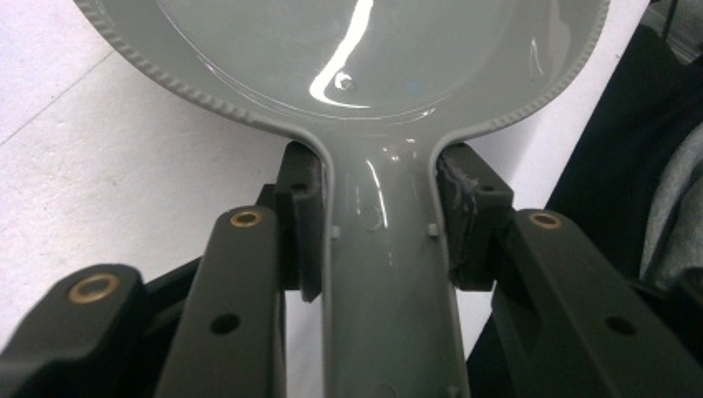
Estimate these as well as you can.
Please report the distance between the lens and the point at (x=471, y=35). Measure in cm.

Maybe 13.4 centimetres.

Straight-line distance, the point at (x=48, y=349) to the point at (x=90, y=123)? Measure in cm.

Roughly 13.0 centimetres in a straight line.

Which would the camera see as farther away: the point at (x=602, y=196) or the point at (x=254, y=141)?

That's the point at (x=602, y=196).

Find the depth of the point at (x=620, y=312). Measure in cm.

Roughly 5.6 centimetres from the viewpoint.

What's the camera's distance to the point at (x=90, y=123)? Measure in cm.

It's roughly 14.7 centimetres from the lens.

Give me the direct distance from the point at (x=471, y=35) to the point at (x=602, y=196). Measure in cm.

About 18.9 centimetres apart.

How far from the point at (x=254, y=141) is the point at (x=620, y=312)? Measure in cm.

approx 13.8 centimetres

